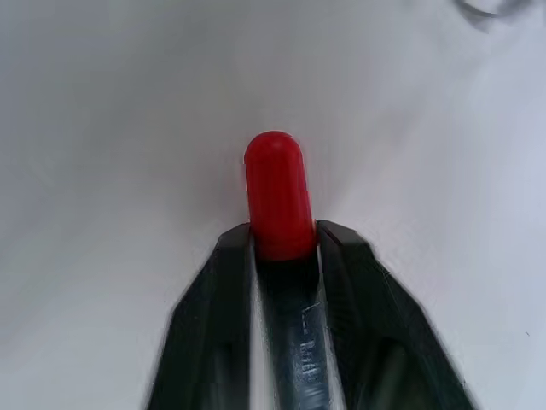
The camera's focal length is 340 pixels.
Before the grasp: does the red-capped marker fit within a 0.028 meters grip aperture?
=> Yes.
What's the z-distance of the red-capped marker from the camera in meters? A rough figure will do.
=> 0.09
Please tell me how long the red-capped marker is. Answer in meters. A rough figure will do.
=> 0.03
